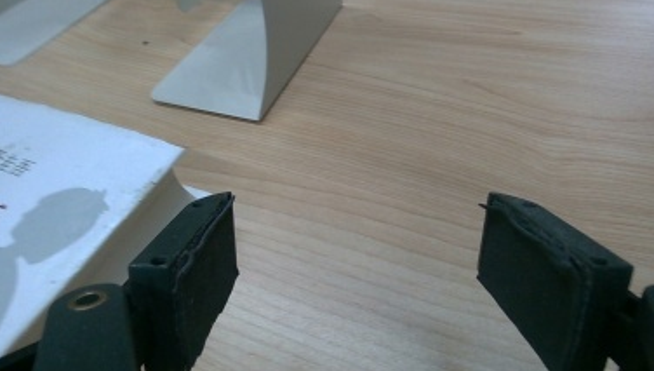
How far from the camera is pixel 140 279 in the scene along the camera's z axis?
64mm

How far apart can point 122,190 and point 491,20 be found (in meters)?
0.243

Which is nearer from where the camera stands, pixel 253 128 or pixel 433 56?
pixel 253 128

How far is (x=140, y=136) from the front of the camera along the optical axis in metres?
0.155

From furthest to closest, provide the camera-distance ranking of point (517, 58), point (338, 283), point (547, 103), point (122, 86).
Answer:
point (122, 86) > point (517, 58) > point (547, 103) > point (338, 283)

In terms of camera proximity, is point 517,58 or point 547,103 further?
point 517,58

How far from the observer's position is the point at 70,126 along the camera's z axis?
0.538 feet

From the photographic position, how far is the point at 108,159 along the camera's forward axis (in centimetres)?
14.9

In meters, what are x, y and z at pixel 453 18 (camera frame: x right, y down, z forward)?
(0.086, -0.113, 0.258)

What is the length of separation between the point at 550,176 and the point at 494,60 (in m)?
0.089

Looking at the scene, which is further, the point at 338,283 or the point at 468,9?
the point at 468,9

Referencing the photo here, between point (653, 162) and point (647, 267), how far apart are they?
2.17 inches

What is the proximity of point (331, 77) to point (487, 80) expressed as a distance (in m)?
0.091

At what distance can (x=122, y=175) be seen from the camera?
143mm

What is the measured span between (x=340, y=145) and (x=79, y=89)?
0.635ft

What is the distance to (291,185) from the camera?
185 millimetres

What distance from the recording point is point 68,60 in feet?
0.937

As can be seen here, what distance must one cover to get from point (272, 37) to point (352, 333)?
0.152 metres

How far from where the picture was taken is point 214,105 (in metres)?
0.226

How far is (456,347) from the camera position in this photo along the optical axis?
0.134 m

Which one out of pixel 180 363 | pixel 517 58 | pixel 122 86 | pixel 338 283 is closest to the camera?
pixel 180 363

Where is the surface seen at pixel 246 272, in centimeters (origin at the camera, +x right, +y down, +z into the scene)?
(-3.4, 3.7, 16.0)

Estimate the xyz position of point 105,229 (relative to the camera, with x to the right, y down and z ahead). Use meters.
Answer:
(-0.077, 0.015, 0.129)
